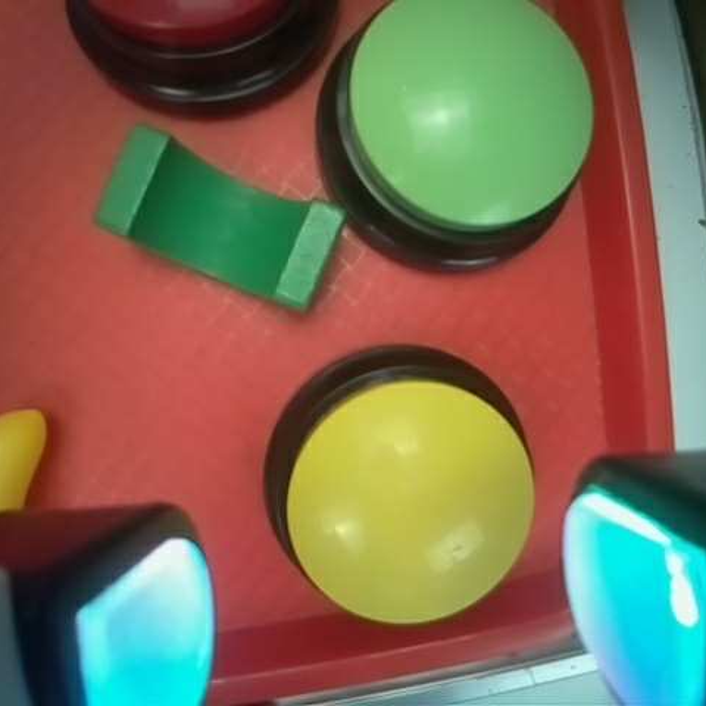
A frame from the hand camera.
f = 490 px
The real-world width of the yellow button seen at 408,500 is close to 7.0 centimetres.
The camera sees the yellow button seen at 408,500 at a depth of 13.2 centimetres.
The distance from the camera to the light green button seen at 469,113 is 12.8 centimetres.
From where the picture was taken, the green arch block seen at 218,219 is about 14.3 centimetres away.
